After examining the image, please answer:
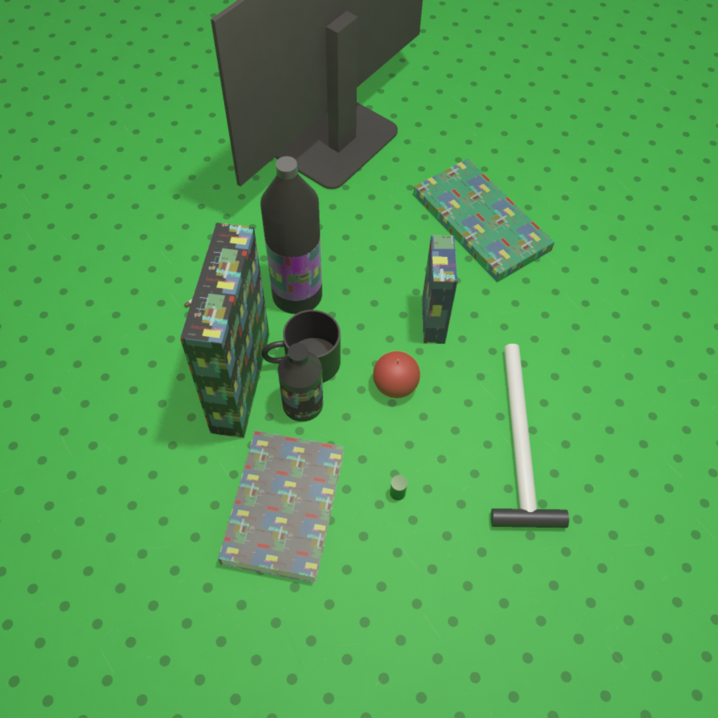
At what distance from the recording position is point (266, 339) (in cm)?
133.9

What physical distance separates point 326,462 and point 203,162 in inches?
27.18

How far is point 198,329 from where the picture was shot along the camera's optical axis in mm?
1035

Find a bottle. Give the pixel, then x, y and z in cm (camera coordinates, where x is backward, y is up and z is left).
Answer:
(292, 239), at (-121.4, 18.0, 10.0)

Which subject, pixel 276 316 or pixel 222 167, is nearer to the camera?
pixel 276 316

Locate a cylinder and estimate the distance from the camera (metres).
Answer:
(398, 487), 1.178 metres

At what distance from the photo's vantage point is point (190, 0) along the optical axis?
5.992ft

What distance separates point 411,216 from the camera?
150.2 cm

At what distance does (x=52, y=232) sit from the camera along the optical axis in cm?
146.9

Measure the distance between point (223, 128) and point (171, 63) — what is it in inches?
9.17

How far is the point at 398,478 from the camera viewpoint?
1186mm

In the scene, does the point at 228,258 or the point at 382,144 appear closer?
the point at 228,258

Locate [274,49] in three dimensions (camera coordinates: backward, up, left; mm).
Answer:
(-1272, 487, 133)

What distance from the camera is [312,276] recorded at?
131.3 centimetres

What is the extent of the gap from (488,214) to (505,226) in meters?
0.040

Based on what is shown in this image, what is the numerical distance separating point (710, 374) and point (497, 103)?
27.98 inches

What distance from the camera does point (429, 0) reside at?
1840 mm

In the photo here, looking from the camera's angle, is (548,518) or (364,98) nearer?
(548,518)

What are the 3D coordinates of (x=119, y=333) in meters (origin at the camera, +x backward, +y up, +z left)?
(-1.357, 0.043, 0.403)
